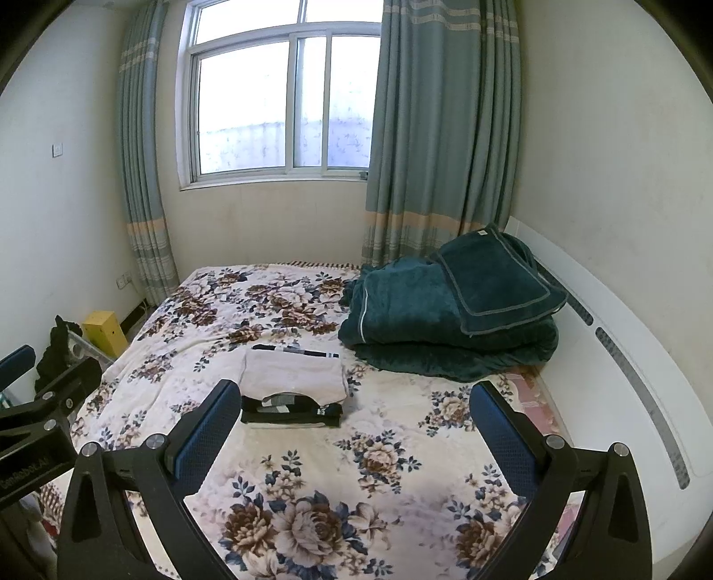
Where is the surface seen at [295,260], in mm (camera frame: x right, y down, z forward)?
(-346, -235, 1550)

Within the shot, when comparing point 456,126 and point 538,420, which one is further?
point 456,126

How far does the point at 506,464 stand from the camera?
0.081 metres

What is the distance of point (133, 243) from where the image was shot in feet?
4.431

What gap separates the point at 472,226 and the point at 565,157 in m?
0.660

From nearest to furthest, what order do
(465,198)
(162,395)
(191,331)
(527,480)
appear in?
(527,480) → (162,395) → (191,331) → (465,198)

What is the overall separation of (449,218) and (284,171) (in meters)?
0.953

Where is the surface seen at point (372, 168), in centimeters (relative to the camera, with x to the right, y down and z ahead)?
(8.1, -63.6, 120.7)

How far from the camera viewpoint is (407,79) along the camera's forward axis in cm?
93.9

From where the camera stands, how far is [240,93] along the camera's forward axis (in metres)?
1.159

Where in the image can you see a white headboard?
(624, 357)

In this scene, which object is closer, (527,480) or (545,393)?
(527,480)

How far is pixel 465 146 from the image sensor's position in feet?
3.612

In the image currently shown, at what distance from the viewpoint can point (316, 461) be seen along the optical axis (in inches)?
21.87

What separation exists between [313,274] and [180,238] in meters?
1.005

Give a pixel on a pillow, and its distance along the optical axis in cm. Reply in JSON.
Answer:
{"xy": [499, 276], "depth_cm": 75.5}

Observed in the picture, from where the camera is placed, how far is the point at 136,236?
1316 mm

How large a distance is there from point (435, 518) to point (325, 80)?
1785 millimetres

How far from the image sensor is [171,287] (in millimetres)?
1575

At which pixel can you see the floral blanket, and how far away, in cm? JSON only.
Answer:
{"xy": [338, 454], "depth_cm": 57.8}
